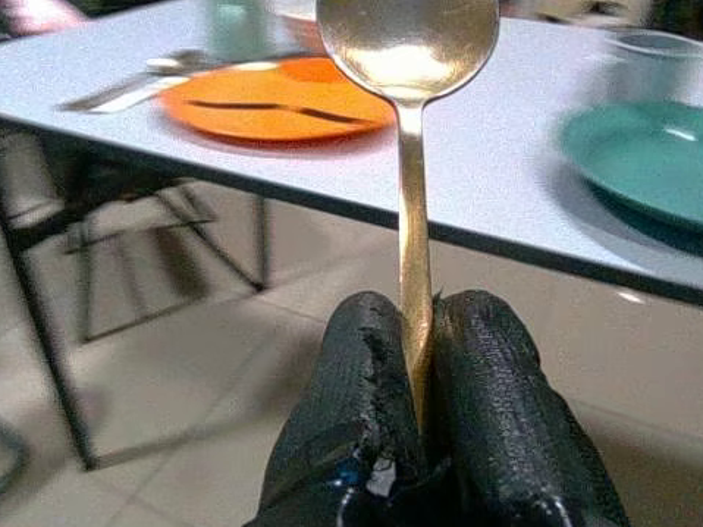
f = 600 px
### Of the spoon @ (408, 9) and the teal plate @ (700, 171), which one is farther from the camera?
The teal plate.

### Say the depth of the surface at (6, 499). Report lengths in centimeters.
About 96.6 cm.

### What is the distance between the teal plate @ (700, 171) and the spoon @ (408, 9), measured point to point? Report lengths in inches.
About 16.3 in.

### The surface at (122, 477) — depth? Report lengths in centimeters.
About 99.3 cm.

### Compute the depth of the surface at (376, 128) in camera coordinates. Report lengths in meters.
About 0.507 m.

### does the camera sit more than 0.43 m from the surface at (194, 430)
Yes.

